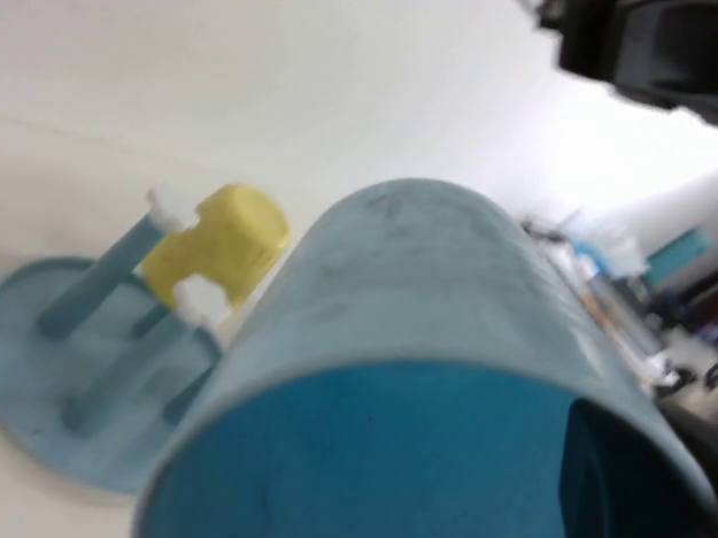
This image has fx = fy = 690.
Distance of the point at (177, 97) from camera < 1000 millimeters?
Yep.
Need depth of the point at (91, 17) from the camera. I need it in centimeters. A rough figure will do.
Around 53 centimeters.
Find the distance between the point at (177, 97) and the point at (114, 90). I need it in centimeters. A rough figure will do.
Around 6 centimeters.
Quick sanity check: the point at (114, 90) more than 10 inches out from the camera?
Yep.
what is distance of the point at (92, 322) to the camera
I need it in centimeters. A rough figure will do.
Around 50 centimeters.
